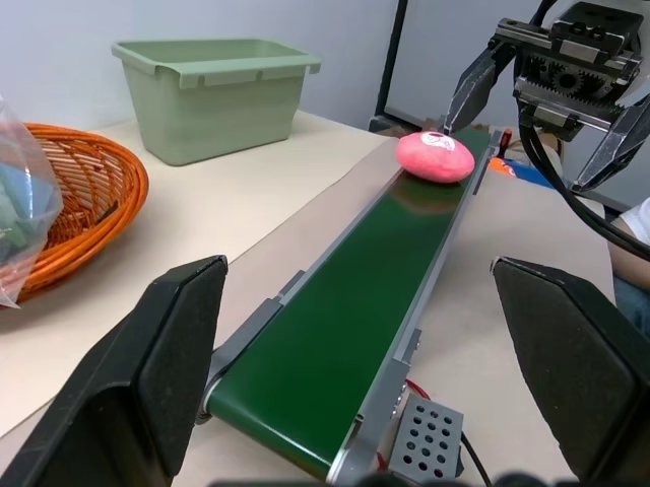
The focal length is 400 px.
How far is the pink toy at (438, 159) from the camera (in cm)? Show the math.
Physical size ≈ 9.2 cm
Opposite edges: (399, 143), (471, 172)
Size in the image = √((471 - 399)² + (172 - 143)²) = 78 px
Distance from the camera = focal length × physical size / size in the image = 400 × 9.2 / 78 = 47.2 cm
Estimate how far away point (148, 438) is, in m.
0.062
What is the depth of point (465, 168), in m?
0.466
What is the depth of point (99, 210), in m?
0.397
